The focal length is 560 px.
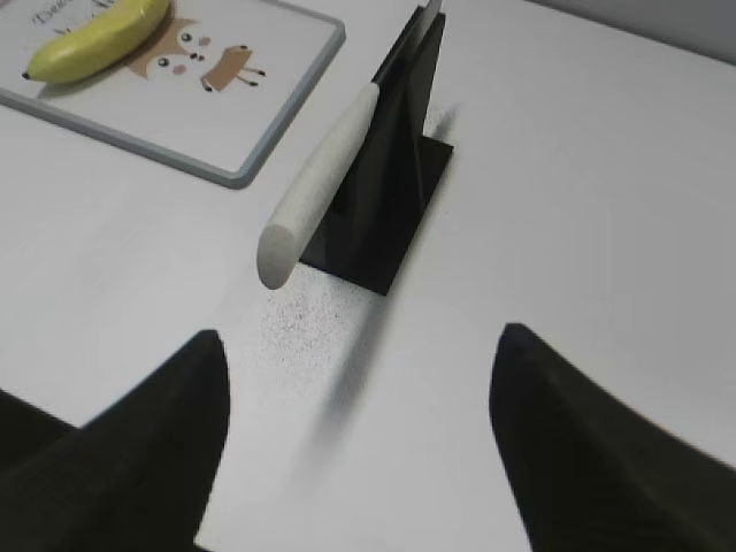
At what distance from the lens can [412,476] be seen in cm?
33.8

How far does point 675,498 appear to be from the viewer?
2.48 inches

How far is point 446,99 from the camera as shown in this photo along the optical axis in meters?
0.514

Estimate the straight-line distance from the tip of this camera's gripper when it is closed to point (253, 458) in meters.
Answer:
0.246

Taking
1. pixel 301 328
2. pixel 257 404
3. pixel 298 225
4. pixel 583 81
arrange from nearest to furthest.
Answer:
pixel 298 225 < pixel 257 404 < pixel 301 328 < pixel 583 81

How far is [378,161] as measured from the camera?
0.348 m

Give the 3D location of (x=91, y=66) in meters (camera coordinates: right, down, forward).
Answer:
(-0.232, -0.157, 0.473)

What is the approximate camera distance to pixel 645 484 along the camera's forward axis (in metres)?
0.066

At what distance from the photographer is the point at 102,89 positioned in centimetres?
48.1

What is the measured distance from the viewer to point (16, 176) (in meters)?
0.433

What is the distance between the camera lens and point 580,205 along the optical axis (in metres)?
0.458

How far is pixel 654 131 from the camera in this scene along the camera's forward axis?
1.671 ft

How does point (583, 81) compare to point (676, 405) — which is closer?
point (676, 405)

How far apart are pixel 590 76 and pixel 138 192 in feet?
1.380

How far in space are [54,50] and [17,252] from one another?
0.566 feet

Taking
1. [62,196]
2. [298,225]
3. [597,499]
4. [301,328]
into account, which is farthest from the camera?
[62,196]

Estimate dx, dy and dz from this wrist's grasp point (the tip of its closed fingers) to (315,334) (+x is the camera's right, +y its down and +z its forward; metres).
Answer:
(-0.036, 0.029, 0.262)

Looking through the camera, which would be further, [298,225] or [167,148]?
[167,148]

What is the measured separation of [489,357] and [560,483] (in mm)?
303

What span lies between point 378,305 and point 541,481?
30.4 cm

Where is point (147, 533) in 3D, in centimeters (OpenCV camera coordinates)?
(-3.0, 3.7, 7.6)

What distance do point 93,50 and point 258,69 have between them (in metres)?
0.133

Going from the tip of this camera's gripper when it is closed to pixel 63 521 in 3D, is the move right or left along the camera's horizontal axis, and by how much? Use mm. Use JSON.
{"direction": "left", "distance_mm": 31}

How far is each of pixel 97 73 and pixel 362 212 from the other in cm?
29.2

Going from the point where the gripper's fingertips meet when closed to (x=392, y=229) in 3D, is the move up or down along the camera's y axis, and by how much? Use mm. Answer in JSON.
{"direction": "up", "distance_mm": 44}

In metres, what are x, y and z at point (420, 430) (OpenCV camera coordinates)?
(0.031, 0.110, 0.353)

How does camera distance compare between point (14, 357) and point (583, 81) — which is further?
point (583, 81)
